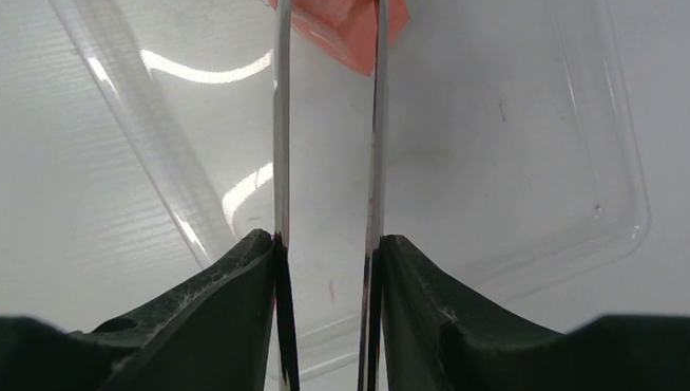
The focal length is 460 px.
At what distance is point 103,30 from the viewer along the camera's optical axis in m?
0.221

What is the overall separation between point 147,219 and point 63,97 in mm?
77

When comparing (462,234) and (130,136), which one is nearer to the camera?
(130,136)

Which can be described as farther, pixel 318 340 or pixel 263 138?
pixel 318 340

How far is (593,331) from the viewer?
0.114 ft

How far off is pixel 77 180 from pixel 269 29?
13.5 centimetres

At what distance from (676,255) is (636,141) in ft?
0.287

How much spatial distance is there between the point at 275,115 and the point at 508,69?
0.419 feet

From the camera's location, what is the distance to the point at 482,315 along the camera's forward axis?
7.9cm

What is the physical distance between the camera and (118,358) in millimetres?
46

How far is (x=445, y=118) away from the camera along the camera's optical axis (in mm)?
252

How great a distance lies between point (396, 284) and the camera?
10.9cm

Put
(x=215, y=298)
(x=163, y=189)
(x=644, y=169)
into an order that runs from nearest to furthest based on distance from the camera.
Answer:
1. (x=215, y=298)
2. (x=163, y=189)
3. (x=644, y=169)

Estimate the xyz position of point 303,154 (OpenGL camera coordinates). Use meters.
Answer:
(-0.023, 0.023, -0.253)

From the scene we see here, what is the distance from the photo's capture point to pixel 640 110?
26.0cm

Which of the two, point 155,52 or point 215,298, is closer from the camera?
point 215,298

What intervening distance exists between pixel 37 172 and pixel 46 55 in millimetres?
64

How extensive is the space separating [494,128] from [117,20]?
0.677ft

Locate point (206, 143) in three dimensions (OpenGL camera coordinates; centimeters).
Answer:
(-7.6, 2.9, -24.6)

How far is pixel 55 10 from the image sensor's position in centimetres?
21.6

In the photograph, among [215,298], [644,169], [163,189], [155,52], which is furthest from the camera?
[644,169]

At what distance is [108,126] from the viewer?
0.780 feet

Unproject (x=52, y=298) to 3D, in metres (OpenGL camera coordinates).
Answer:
(-0.176, -0.062, -0.270)
